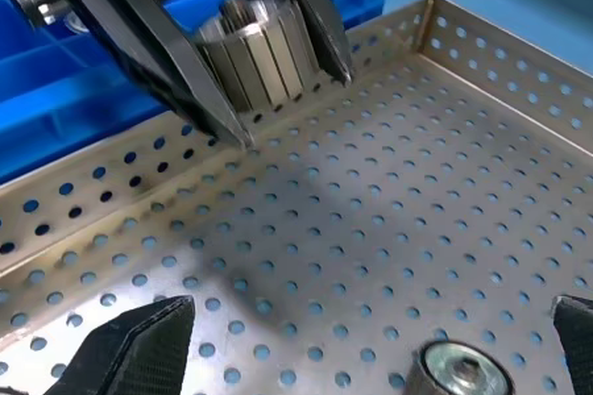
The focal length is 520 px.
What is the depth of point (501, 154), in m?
0.305
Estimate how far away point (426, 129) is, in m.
0.310
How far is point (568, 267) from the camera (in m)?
0.256
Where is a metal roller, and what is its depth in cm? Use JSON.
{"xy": [256, 46], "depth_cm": 14.0}
